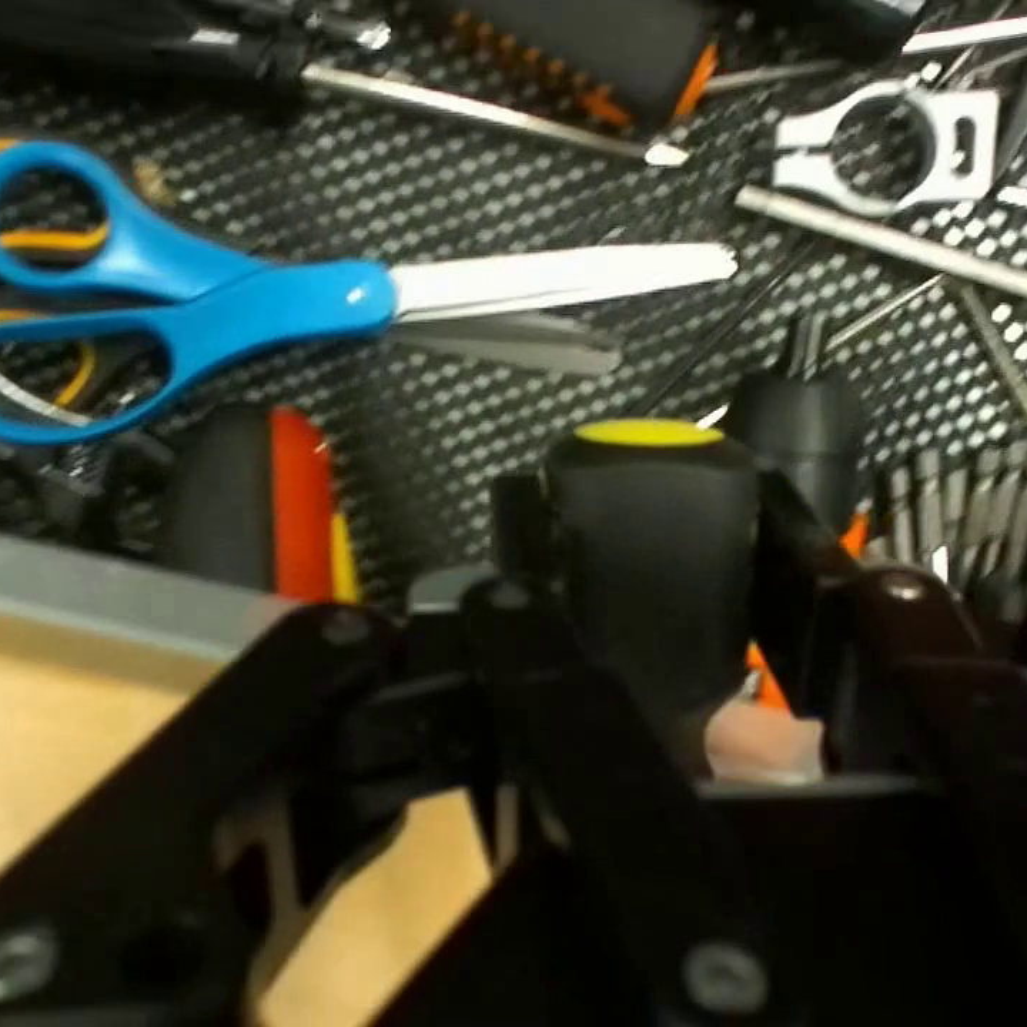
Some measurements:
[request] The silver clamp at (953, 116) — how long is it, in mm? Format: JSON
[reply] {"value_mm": 59}
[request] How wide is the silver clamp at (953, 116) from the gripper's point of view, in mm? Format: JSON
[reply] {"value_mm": 36}
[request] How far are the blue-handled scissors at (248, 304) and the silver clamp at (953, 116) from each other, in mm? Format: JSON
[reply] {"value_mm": 200}
